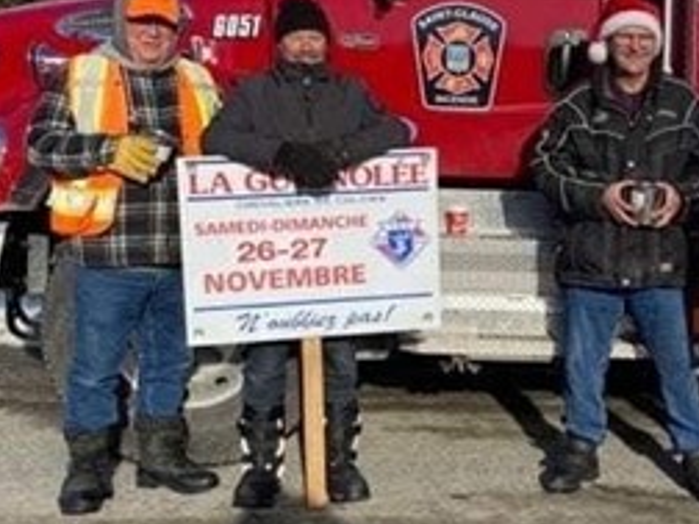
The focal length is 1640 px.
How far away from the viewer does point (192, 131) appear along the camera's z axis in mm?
5793

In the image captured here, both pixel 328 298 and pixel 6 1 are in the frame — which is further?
pixel 6 1

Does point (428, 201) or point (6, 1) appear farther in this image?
point (6, 1)

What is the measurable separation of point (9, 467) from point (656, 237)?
265cm

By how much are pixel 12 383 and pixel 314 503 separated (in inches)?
111

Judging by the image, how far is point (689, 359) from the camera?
19.4 ft

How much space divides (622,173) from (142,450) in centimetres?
201

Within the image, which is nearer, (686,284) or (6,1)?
(686,284)

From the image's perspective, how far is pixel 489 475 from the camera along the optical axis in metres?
6.27

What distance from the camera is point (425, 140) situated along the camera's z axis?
664 centimetres

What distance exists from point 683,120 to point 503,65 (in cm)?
107

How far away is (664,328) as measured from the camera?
582cm

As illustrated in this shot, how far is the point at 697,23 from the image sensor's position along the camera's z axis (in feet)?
19.9

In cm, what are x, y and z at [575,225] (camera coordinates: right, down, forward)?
(81, -13, 583)

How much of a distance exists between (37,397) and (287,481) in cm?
203

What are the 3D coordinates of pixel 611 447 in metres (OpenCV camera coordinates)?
(1.08, 0.77, 6.73)

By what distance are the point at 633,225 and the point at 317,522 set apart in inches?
58.9

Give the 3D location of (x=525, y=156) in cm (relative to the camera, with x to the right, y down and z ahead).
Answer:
(70, -42, 654)

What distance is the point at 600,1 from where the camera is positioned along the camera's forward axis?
6.46 m

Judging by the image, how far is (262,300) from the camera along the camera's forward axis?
5.73 meters

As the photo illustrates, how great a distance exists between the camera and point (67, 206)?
5.73 meters
